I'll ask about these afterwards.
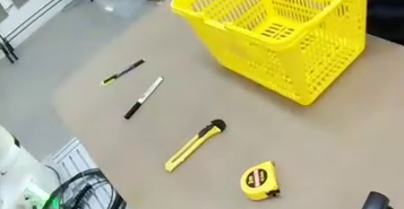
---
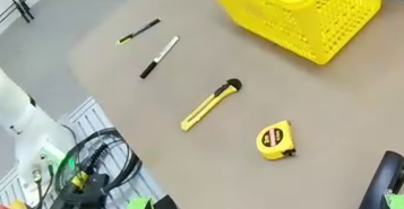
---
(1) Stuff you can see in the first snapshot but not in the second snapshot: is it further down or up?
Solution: up
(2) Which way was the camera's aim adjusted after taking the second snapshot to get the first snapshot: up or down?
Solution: up
